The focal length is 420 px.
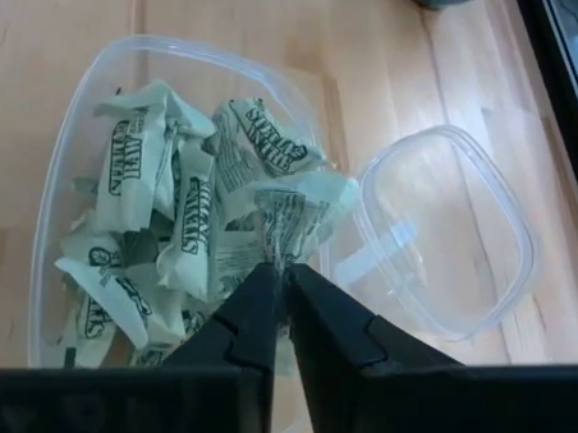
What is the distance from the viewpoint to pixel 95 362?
0.13 metres

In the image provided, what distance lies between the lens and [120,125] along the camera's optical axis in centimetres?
14.6

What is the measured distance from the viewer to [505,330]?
260mm

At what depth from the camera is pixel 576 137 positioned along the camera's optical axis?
14.26 inches

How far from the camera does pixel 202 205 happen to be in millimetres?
151

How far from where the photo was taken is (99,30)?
0.19 m

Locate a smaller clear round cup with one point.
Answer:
(440, 249)

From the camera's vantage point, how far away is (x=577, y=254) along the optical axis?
0.32m

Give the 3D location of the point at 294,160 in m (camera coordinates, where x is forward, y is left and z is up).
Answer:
(0.162, -0.002, 0.022)

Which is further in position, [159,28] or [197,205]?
[159,28]

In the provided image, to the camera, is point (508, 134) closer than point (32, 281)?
No

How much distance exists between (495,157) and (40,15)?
0.980 ft

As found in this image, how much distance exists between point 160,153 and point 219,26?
0.12 meters

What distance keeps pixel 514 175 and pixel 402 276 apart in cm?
14.7

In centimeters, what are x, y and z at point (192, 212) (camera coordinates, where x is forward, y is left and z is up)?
(14.8, 3.5, 0.1)

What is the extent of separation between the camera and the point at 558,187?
0.34 meters

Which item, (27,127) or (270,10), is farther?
(270,10)

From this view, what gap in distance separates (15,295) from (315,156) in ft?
0.40
